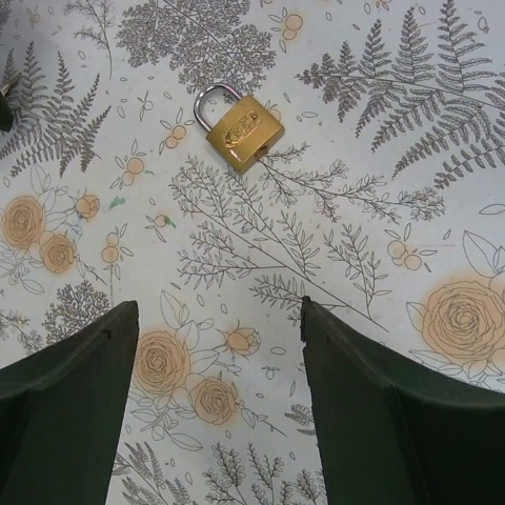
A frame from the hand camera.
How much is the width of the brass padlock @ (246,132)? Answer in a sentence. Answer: The real width of the brass padlock @ (246,132) is roughly 3.6 centimeters.
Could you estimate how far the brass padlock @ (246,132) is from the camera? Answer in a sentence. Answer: The distance from the camera to the brass padlock @ (246,132) is 23.7 centimeters.
